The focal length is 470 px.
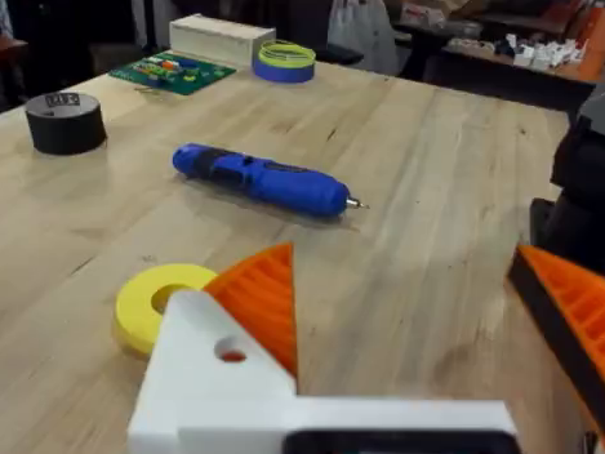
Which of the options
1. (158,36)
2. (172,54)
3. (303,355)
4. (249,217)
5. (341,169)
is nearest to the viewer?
(303,355)

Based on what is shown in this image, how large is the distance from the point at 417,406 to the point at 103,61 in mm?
2557

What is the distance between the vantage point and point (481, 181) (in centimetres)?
61.6

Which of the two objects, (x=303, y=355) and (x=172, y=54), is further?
(x=172, y=54)

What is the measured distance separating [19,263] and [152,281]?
0.418 feet

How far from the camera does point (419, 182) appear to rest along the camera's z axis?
59.7 cm

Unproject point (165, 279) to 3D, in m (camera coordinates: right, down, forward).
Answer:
(-0.112, 0.043, 0.383)

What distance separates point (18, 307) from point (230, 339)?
30.3cm

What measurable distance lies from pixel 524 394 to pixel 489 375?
0.085 feet

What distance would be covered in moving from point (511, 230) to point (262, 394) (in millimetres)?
477

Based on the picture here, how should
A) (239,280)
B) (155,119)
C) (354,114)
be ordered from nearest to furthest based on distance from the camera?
(239,280) → (155,119) → (354,114)

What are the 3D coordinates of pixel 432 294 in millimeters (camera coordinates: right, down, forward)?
(118, 61, 427)

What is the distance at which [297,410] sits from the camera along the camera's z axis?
10.2 cm

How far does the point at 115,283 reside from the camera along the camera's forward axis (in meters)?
0.397

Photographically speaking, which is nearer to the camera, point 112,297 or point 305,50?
point 112,297

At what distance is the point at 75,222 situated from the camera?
0.459 m

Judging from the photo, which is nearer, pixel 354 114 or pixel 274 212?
pixel 274 212

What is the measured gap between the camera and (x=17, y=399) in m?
0.301

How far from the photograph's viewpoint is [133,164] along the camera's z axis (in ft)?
1.854

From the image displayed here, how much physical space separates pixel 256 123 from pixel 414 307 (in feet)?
1.317

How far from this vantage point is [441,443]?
10.5cm

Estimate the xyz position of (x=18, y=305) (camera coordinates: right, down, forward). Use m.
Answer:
(-0.224, 0.062, 0.366)

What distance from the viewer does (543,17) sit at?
5.721ft
